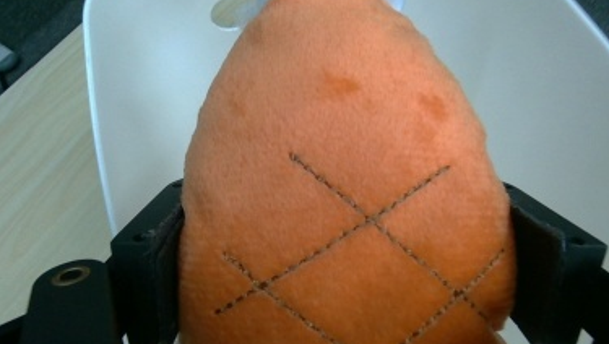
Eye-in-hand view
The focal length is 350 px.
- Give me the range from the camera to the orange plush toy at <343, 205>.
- Around 65mm.
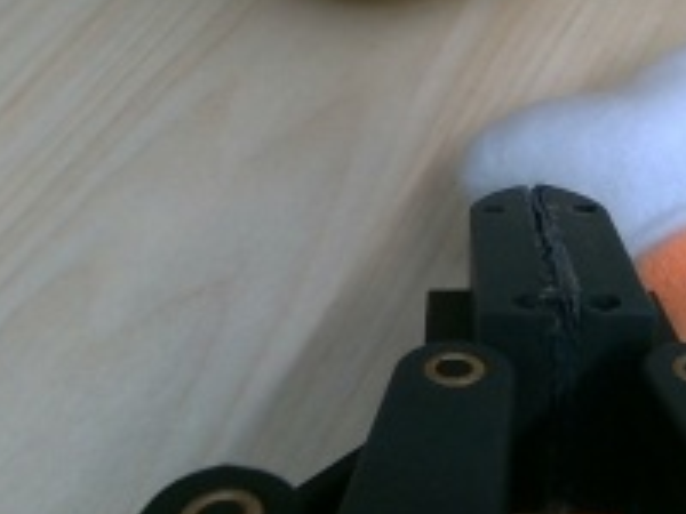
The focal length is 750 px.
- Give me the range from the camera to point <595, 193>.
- Around 104mm.
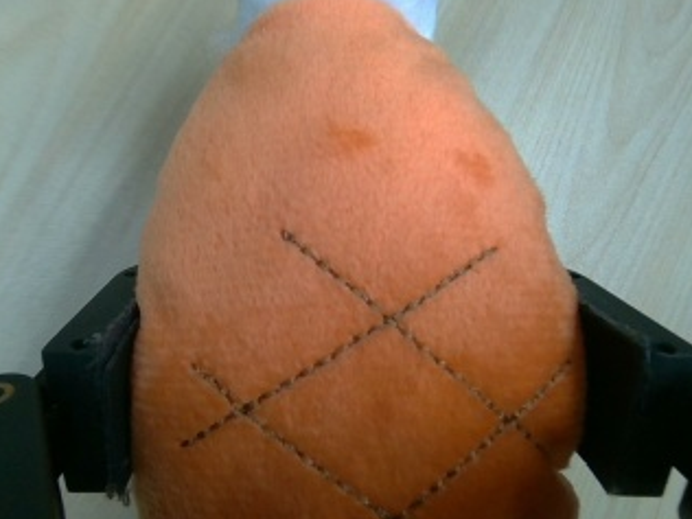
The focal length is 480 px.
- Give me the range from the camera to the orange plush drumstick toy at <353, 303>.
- Around 66mm.
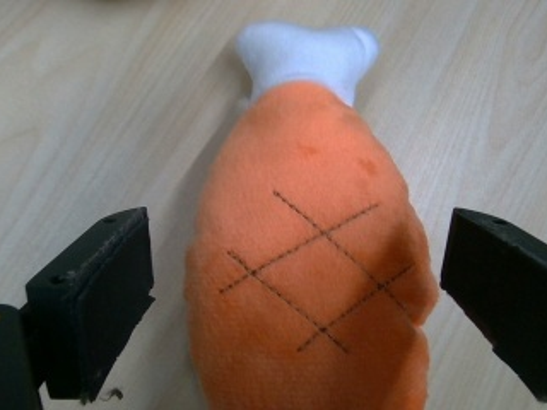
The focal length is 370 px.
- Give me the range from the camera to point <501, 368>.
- Around 155mm.
